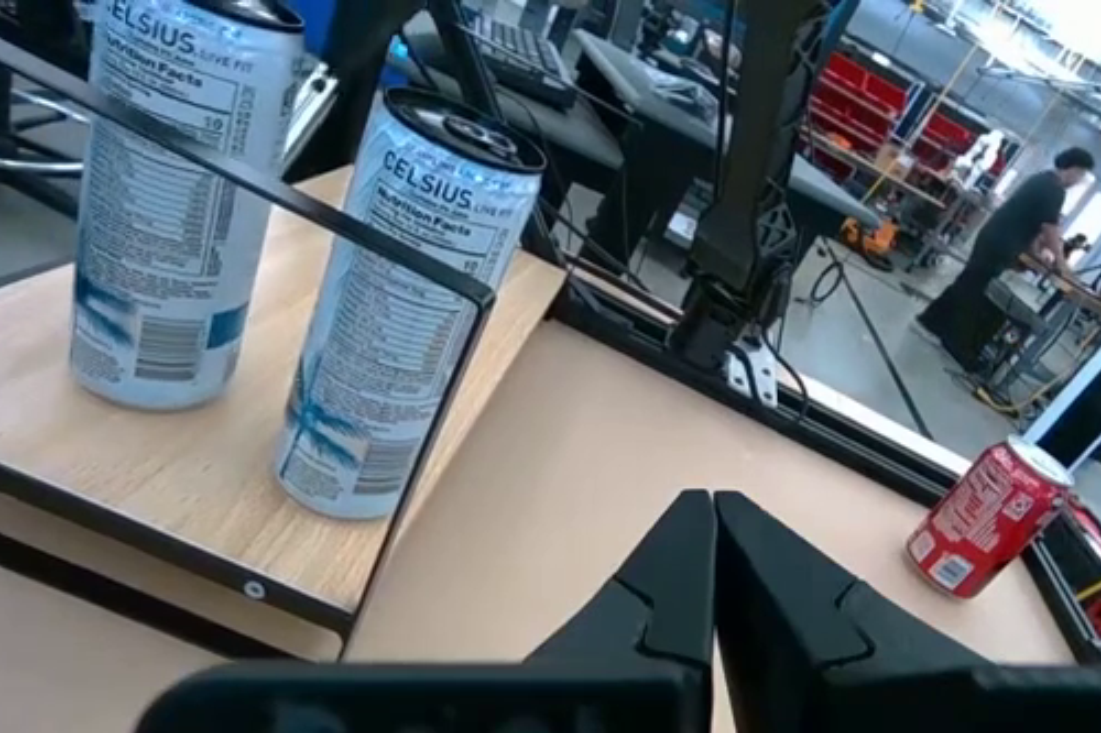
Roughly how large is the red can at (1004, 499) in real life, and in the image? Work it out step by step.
Actual size ≈ 12.6 cm
Opposite edges: (930, 580), (1047, 454)
Size in the image = sqrt((1047 - 930)^2 + (580 - 454)^2) = 172 px
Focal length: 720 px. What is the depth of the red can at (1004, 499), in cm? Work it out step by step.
Depth = focal length * actual size / size in the image = 720 * 12.6 / 172 = 52.7 cm
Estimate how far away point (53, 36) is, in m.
0.590
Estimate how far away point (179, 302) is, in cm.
25.5
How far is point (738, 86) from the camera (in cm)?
49.7
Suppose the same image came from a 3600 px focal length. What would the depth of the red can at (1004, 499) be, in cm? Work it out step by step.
Depth = focal length * actual size / size in the image = 3600 * 12.6 / 172 = 263.7 cm
